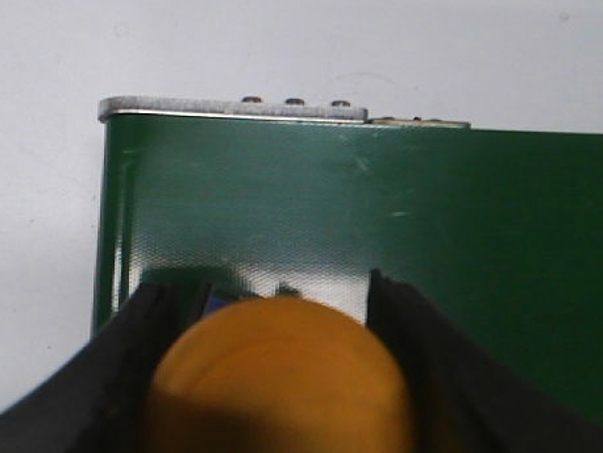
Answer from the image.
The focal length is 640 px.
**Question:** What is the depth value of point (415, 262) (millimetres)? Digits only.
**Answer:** 195

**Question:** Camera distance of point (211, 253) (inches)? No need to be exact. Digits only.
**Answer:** 7

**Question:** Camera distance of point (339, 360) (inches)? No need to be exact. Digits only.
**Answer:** 4

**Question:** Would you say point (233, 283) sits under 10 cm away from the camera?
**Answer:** No

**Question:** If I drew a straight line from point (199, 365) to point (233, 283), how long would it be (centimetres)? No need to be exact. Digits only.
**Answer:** 9

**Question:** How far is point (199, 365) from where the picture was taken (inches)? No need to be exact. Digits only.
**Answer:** 4

